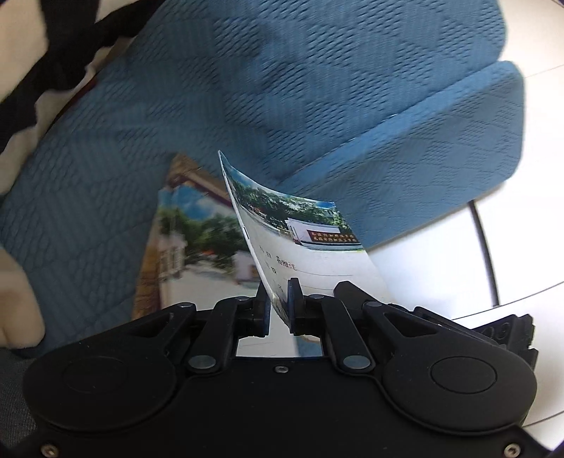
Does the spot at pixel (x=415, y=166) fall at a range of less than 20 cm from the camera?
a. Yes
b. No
b.
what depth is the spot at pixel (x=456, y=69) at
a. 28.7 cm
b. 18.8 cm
a.
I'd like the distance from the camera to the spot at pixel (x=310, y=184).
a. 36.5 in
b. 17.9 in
b.
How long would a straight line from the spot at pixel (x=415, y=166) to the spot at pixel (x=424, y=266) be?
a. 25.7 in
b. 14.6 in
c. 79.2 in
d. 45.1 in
b.
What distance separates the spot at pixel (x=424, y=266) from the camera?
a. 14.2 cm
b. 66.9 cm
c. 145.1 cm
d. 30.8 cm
b.
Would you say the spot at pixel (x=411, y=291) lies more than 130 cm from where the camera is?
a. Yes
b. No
b.
